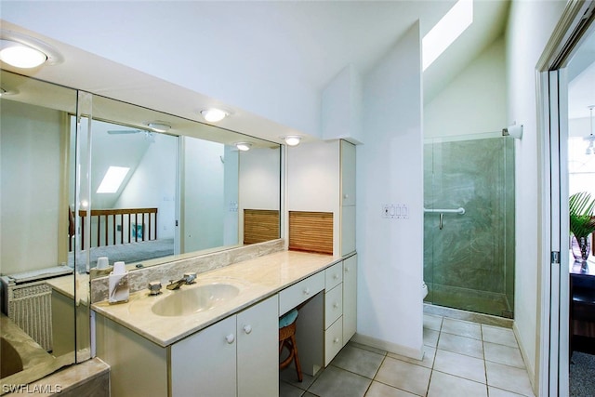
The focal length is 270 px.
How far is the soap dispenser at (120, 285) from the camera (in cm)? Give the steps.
Edge pixels: (118, 261), (118, 302)
True span ≈ 19.7 cm
Span in the image = 302 − 261 = 41 px
Depth = focal length × true span ÷ span in the image = 270 × 19.7 ÷ 41 = 129.7 cm
